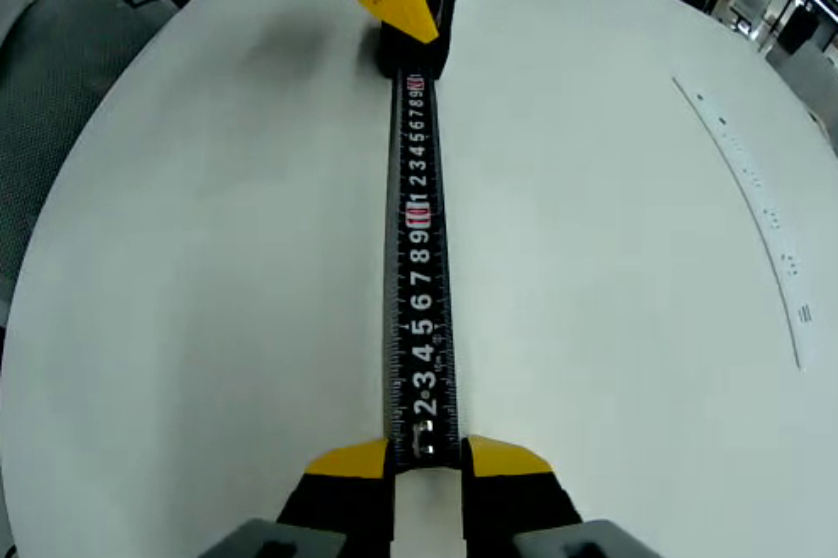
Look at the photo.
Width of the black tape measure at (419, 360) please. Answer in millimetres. approximately 23 mm
